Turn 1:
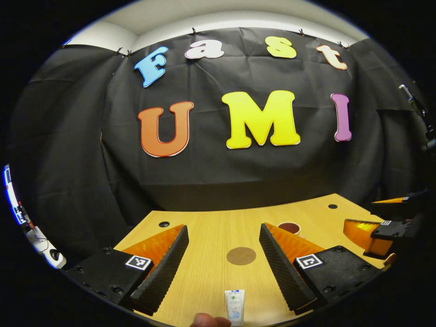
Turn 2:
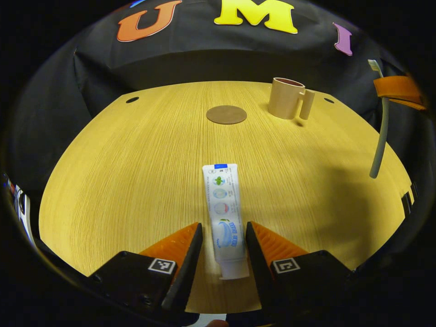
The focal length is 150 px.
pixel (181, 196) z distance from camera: 6.9in
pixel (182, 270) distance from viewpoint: 2.5in
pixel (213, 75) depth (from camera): 19.7in
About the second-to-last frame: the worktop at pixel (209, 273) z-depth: 11.3in
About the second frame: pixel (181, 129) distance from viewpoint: 10.6in
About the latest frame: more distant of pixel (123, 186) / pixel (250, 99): pixel (250, 99)
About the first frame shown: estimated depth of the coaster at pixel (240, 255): 13.7in
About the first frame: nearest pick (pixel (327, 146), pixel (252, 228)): pixel (252, 228)
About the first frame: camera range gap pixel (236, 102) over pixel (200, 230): 3.6in
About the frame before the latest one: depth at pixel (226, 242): 16.5in
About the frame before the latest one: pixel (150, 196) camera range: 26.7in
